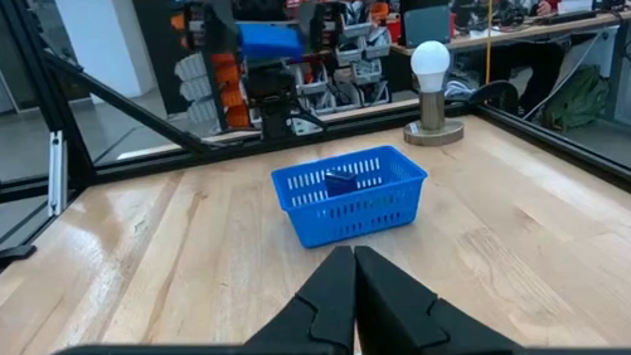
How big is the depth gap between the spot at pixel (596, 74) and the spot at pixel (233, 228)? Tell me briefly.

It's 220.9 cm deeper.

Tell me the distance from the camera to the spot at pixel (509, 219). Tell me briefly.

About 42.3 cm from the camera.

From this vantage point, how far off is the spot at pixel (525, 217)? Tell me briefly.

About 42.3 cm.

